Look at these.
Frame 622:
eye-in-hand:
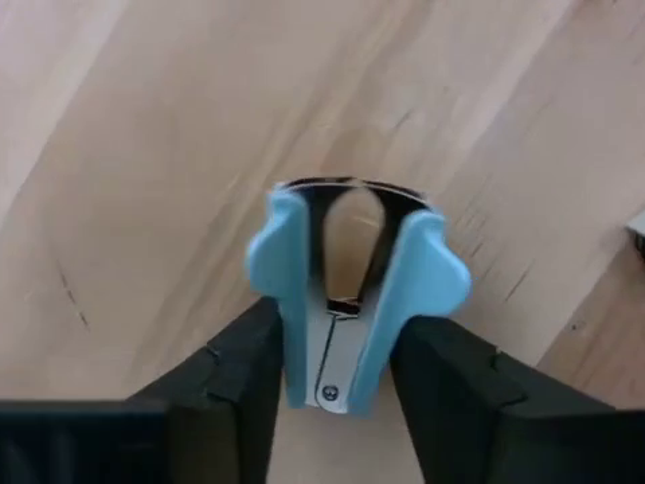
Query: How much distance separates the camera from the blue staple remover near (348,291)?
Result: Approximately 90mm.
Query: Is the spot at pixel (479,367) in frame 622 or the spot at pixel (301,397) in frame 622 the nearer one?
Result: The closer one is the spot at pixel (479,367) in frame 622.
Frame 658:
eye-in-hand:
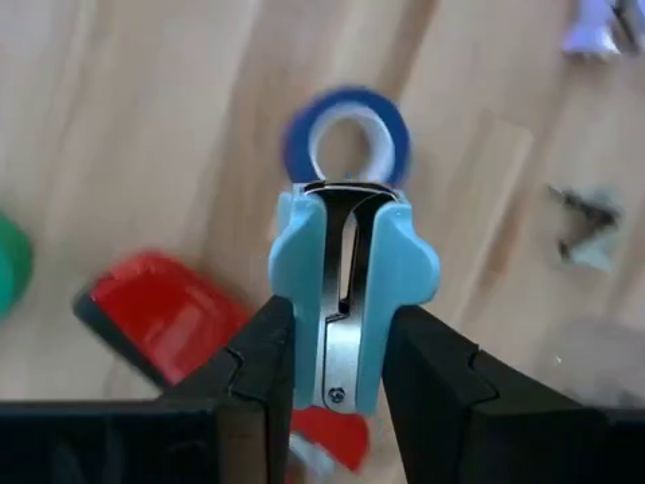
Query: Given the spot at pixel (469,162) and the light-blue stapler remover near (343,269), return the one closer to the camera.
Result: The closer one is the light-blue stapler remover near (343,269).
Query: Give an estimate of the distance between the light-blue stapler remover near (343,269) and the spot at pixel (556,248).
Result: Around 238mm, point to point.
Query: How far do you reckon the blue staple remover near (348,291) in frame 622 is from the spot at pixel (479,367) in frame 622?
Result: Just about 30mm.
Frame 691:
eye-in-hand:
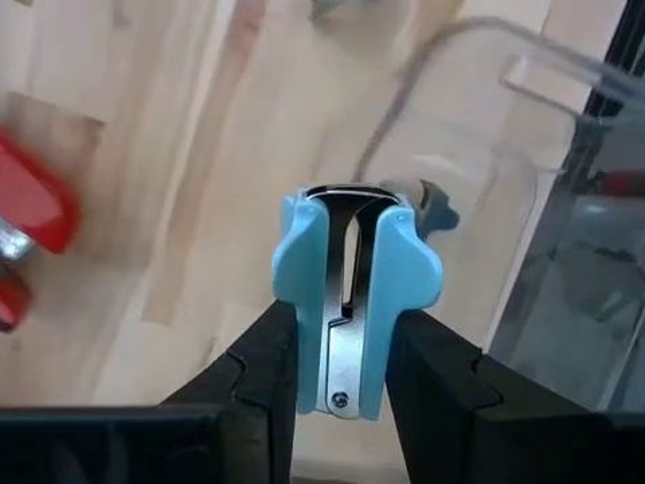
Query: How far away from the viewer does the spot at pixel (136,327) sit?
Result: 233mm from the camera.
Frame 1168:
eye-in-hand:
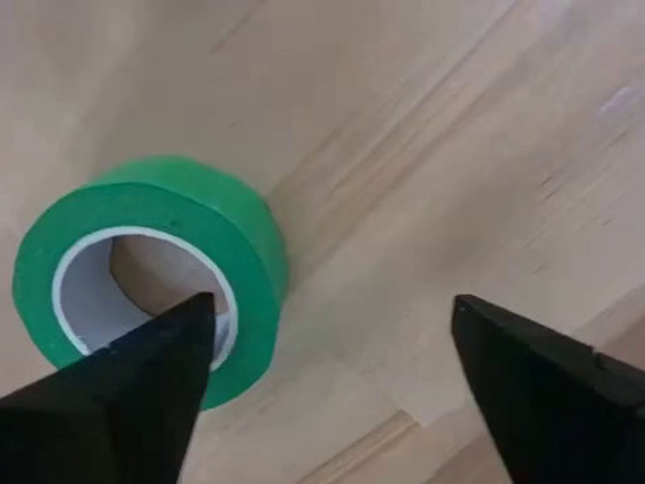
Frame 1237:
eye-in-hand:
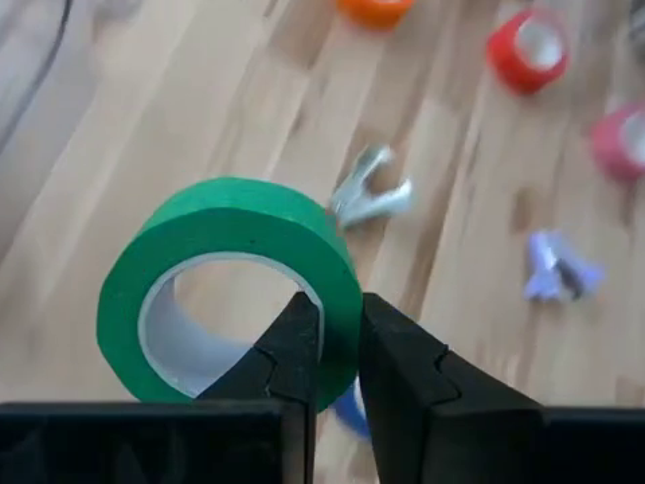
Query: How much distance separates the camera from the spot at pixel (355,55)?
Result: The depth is 332mm.
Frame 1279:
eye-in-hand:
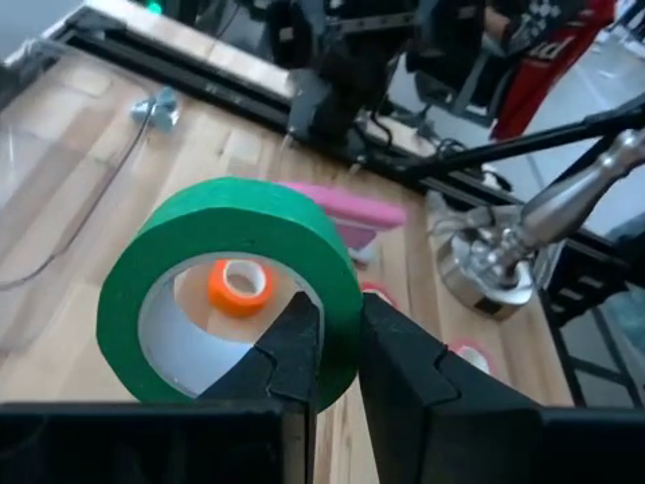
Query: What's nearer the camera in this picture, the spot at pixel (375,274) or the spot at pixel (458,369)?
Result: Looks like the spot at pixel (458,369).
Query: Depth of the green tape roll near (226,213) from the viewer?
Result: It's 85mm away.
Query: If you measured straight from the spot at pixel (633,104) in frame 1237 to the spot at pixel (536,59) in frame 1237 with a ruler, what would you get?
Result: It's about 135mm.
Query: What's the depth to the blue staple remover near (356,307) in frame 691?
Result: Depth: 90mm.
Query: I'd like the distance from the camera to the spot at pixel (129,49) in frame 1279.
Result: 590mm from the camera.
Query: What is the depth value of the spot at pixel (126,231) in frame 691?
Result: Estimated at 222mm.
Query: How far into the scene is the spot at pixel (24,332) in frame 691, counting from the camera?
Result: Estimated at 217mm.
